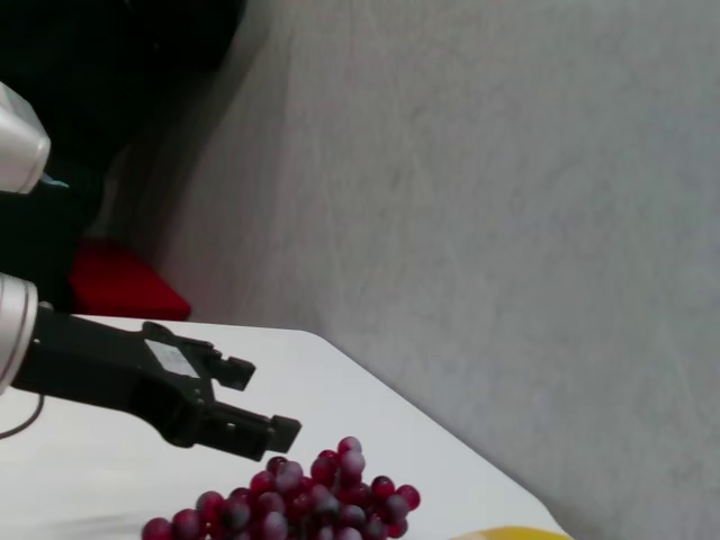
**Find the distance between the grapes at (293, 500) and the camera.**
0.456 meters

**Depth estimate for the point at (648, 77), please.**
0.675 meters

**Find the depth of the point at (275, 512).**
0.429 meters

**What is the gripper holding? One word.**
Nothing

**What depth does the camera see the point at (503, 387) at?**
0.752 meters

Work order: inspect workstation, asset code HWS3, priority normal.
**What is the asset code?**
The asset code is HWS3.

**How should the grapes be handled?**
Grip the bunch gently so the grapes aren't crushed or pulled off.

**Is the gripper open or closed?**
The gripper is open, with a gap between its fingers.

